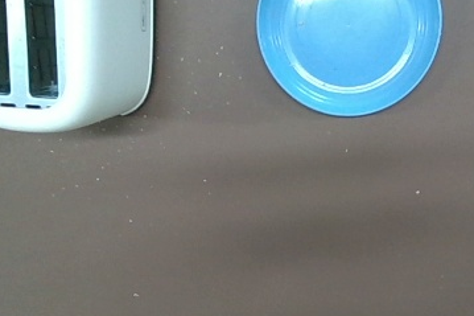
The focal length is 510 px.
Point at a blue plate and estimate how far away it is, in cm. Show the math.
Position in the image: (350, 15)
Edges: (258, 21), (441, 21)
Size in the image = 441 - 258 = 183 px
Actual size ≈ 19.7 cm
Distance from the camera = focal length × actual size / size in the image = 510 × 19.7 / 183 = 54.9 cm
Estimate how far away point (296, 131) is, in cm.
60.2
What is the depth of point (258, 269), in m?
0.645
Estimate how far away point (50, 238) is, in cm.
64.1
